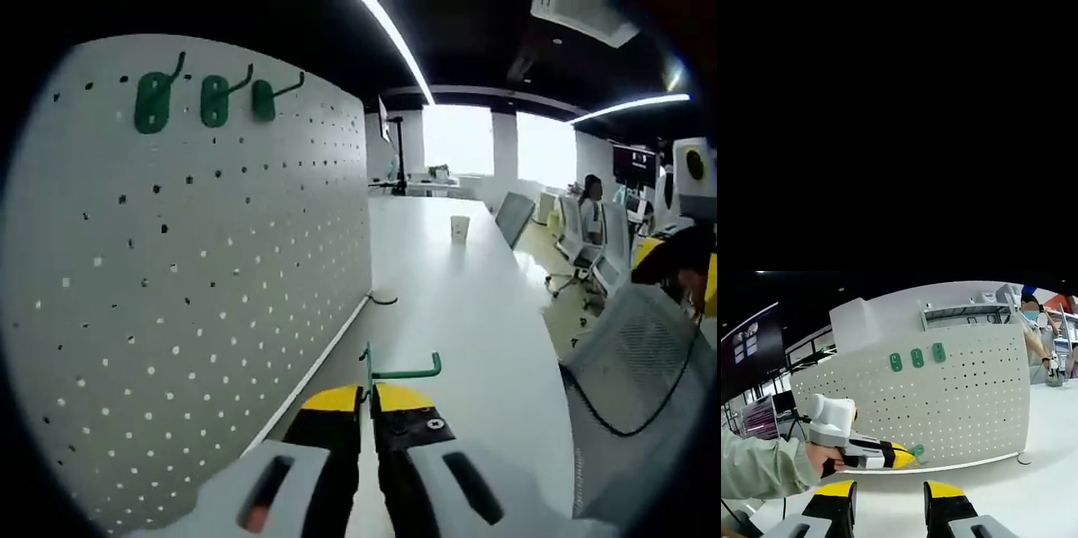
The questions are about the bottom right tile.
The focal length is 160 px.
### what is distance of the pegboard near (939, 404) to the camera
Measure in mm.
373 millimeters

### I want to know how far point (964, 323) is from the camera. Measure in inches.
96.5 inches

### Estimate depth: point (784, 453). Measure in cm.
17.6 centimeters

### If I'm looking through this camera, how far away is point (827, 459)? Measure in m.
0.225 meters

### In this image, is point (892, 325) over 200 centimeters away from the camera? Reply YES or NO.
YES

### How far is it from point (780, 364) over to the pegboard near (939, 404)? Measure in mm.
621 millimeters

